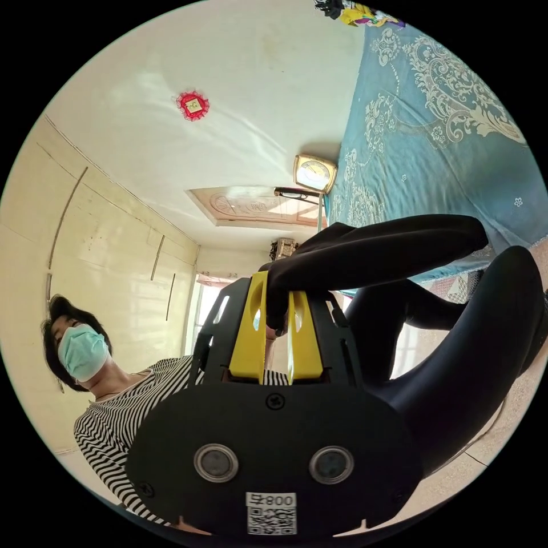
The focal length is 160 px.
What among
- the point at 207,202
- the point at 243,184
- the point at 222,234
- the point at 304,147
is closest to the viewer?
the point at 304,147

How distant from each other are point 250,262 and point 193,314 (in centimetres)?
245.7

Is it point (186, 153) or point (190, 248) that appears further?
point (190, 248)

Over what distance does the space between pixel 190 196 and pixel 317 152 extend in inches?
81.73

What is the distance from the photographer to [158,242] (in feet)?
9.812

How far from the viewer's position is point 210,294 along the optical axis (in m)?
4.658

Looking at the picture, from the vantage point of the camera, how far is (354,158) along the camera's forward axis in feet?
2.741

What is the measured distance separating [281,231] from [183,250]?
9.103 feet

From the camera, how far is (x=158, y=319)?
322.5 centimetres

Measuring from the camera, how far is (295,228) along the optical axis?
3.073 m

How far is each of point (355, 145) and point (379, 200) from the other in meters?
0.605

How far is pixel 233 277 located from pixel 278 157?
127.63 inches

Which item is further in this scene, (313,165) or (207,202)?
(207,202)

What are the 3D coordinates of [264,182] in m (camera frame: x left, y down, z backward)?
(0.158, -1.236, -1.870)

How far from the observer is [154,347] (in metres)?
3.041

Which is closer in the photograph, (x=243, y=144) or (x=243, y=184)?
(x=243, y=144)

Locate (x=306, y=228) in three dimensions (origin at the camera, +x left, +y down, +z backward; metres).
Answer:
(-0.611, -0.978, -3.056)

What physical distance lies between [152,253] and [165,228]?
68.9cm

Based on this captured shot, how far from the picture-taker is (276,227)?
122.38 inches

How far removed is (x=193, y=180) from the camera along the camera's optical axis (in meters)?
1.827

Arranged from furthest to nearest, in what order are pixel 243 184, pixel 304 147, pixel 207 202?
1. pixel 207 202
2. pixel 243 184
3. pixel 304 147

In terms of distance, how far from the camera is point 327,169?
1327mm

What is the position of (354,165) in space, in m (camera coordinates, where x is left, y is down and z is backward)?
(-0.533, -0.757, -0.846)
